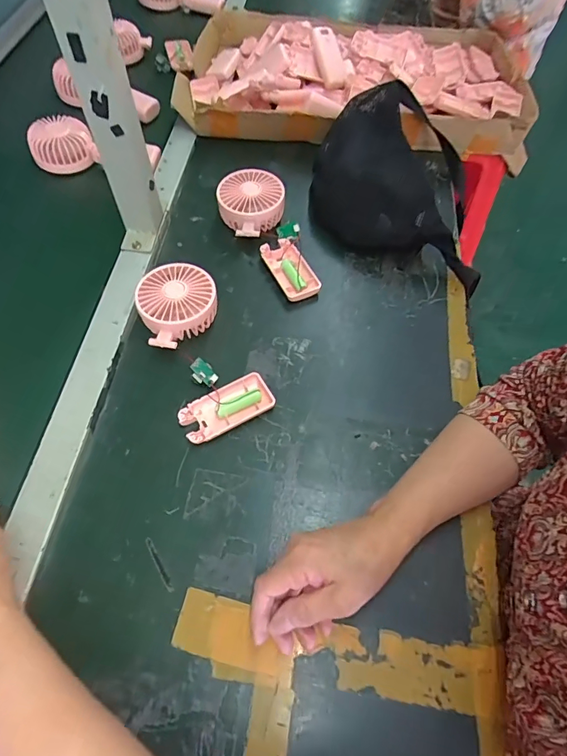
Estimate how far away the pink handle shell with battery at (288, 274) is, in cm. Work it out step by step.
Edge pixels: (266, 242), (303, 300)
Actual span ≈ 8.6 cm
Apparent span = sqrt((303 - 266)^2 + (300 - 242)^2) = 69 px
Focal length ≈ 430 px
Distance from the camera = focal length * actual span / apparent span = 430 * 8.6 / 69 = 53.6 cm
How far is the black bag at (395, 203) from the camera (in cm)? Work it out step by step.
Edge pixels: (376, 86), (467, 299)
Actual span ≈ 30.9 cm
Apparent span = sqrt((467 - 376)^2 + (299 - 86)^2) = 232 px
Distance from the camera = focal length * actual span / apparent span = 430 * 30.9 / 232 = 57.3 cm
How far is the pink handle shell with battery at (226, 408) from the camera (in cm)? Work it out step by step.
Edge pixels: (185, 436), (272, 393)
Actual span ≈ 9.9 cm
Apparent span = sqrt((272 - 185)^2 + (436 - 393)^2) = 97 px
Distance from the camera = focal length * actual span / apparent span = 430 * 9.9 / 97 = 43.9 cm
